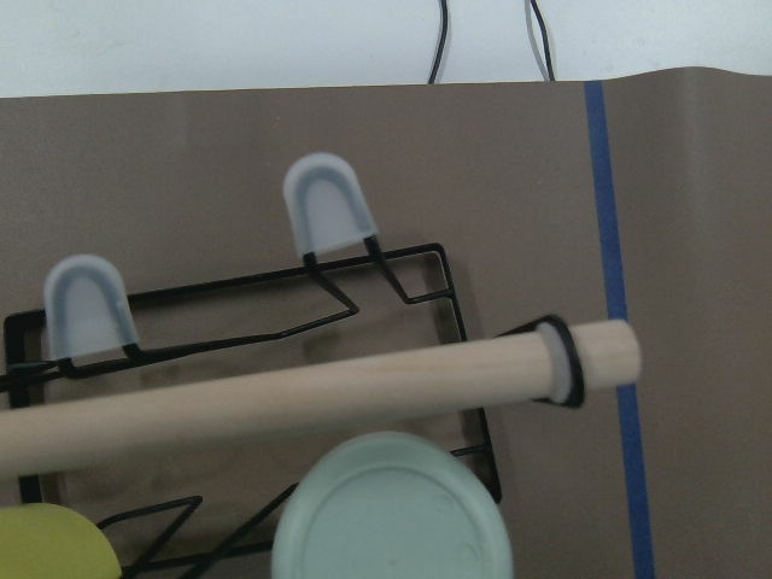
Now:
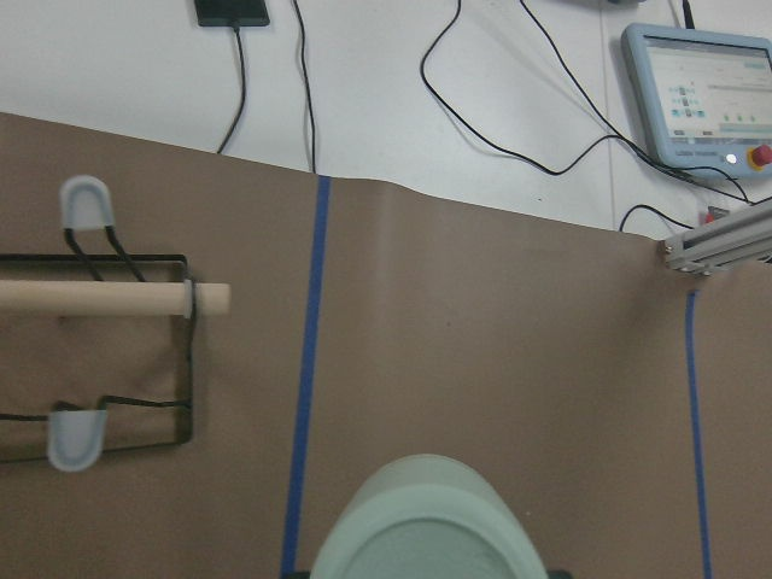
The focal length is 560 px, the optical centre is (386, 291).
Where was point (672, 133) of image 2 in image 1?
out of view
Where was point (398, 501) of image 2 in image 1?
out of view
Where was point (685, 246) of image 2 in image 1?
out of view
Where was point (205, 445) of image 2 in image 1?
[518, 498]
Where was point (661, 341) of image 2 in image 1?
out of view
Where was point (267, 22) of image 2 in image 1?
out of view
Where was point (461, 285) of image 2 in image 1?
out of view
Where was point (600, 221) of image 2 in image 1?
out of view
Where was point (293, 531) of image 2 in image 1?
out of view
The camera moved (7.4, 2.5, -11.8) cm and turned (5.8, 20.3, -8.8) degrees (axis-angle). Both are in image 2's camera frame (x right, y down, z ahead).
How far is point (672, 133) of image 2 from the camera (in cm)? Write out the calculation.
Same point in image 1: out of view, so can't triangulate
Estimated depth ≈ 74.7 cm
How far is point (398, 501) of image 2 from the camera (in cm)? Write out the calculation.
Same point in image 1: out of view, so can't triangulate
Estimated depth ≈ 15.1 cm
